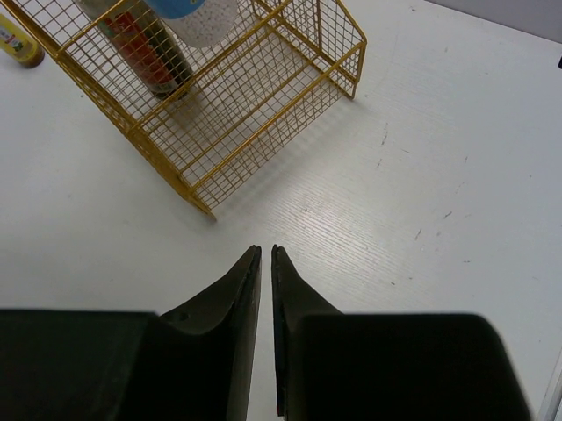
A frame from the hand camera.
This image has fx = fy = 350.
**Which is nearer to us in this shot, point (316, 263) or point (204, 178)? Answer in a sentence.**
Measured from the camera, the closer of point (316, 263) and point (204, 178) is point (204, 178).

**What depth does the camera see point (347, 370) at? No need to be exact. Answer in a sentence.**
Point (347, 370) lies at roughly 30 millimetres from the camera.

**How far apart are point (204, 178) and point (140, 277) in real space, point to point? No need to be exact. Tell me briefly.**
Straight-line distance, point (204, 178) to point (140, 277): 183 millimetres.

**Guess how far point (5, 295) is from the lens. No need to be exact. Answer in a sentence.**
From the viewpoint of this photo, point (5, 295) is 470 millimetres away.

